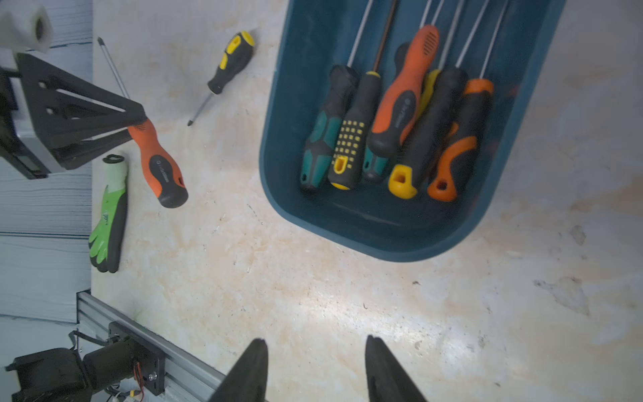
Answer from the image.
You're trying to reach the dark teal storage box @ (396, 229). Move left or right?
Right for the dark teal storage box @ (396, 229).
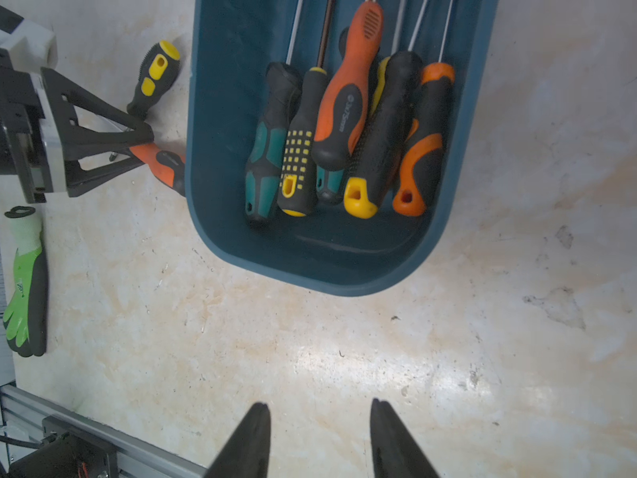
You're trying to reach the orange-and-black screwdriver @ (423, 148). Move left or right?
Right for the orange-and-black screwdriver @ (423, 148).
